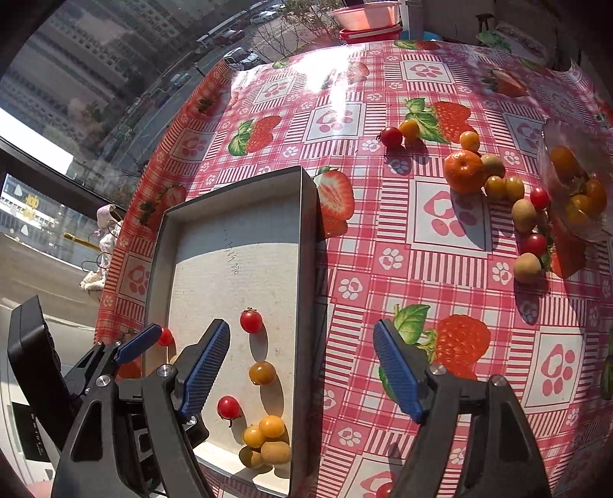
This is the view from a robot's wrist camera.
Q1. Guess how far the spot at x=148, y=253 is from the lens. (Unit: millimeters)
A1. 307 millimeters

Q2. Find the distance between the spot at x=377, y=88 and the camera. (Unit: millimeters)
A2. 239 millimeters

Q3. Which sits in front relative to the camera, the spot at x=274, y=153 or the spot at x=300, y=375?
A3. the spot at x=300, y=375

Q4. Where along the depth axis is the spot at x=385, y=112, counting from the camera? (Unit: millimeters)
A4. 223 millimeters

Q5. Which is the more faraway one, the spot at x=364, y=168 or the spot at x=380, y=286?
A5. the spot at x=364, y=168

